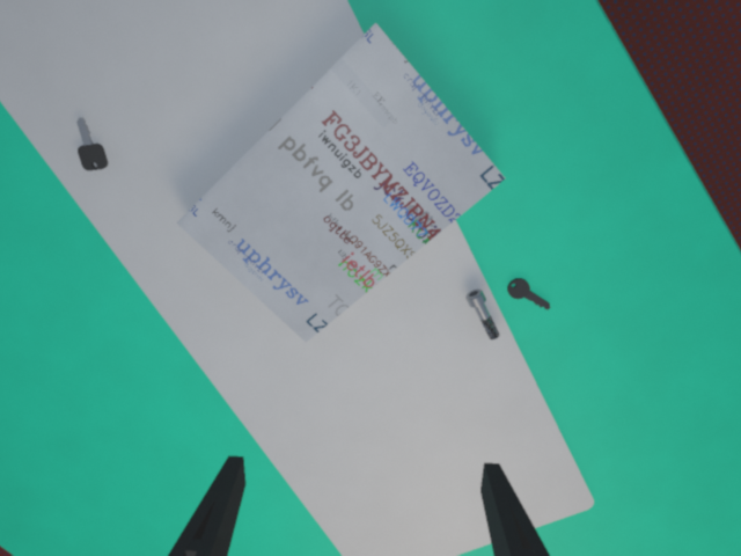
Exercise: find the lateral displacement from the fingertips to the book at pixel <342, 188>.
20 millimetres to the left.
Exercise: find the lateral displacement from the fingertips to the key at pixel <526, 292>.
133 millimetres to the right.
Exercise: find the lateral displacement from the fingertips to the key at pixel <90, 150>.
216 millimetres to the left.
Exercise: find the lateral displacement from the fingertips to the bolt at pixel <482, 312>.
95 millimetres to the right.
Exercise: find the lateral displacement from the fingertips to the point at <299, 388>.
64 millimetres to the left.
Exercise: find the lateral displacement from the fingertips to the point at <437, 156>.
49 millimetres to the right.
